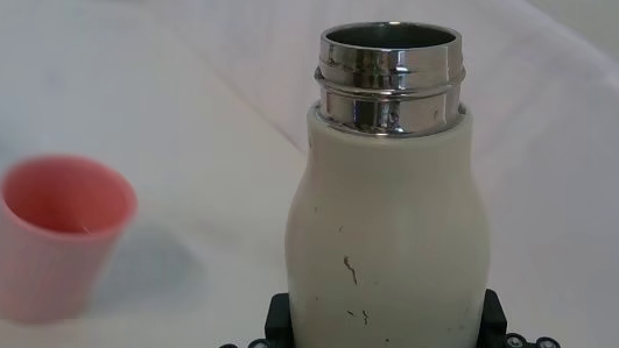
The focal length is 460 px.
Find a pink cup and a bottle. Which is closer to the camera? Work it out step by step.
Pink cup: at (58, 236), depth ≈ 22.8 cm
Bottle: at (386, 257), depth ≈ 12.1 cm
Comparison: 12.1 < 22.8
Answer: bottle
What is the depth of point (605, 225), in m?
0.45
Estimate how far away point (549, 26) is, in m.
0.45
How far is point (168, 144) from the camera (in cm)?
47.8
